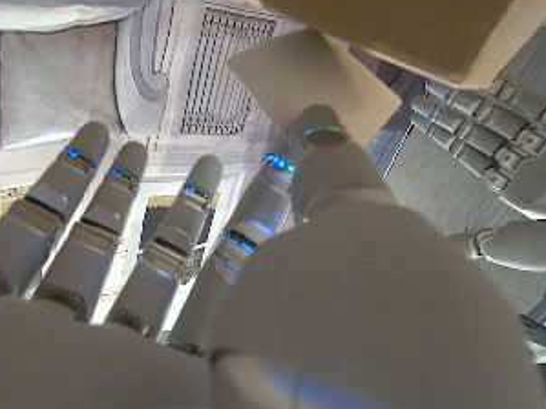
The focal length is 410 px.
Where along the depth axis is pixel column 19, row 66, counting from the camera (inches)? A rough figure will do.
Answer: 19
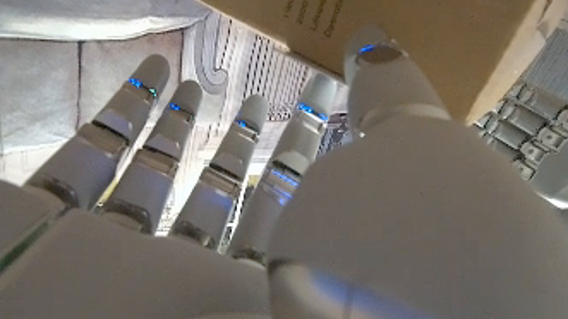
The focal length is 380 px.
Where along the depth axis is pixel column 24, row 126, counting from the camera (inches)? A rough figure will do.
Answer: 20
